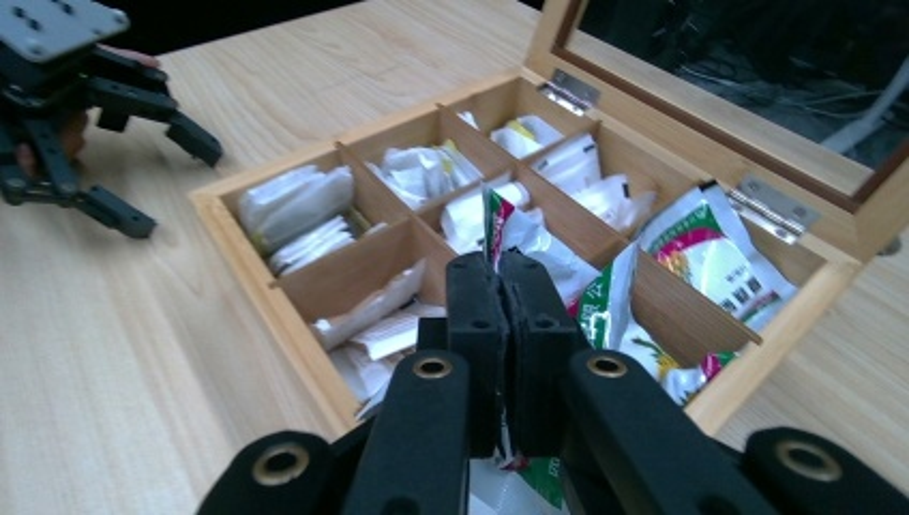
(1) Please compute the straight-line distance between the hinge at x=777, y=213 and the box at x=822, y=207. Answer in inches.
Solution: 0.7 in
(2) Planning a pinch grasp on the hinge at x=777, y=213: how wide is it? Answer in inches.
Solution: 0.7 in
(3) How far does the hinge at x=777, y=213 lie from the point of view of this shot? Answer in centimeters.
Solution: 23.4 cm
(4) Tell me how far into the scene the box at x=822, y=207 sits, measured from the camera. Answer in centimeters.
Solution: 22.1 cm
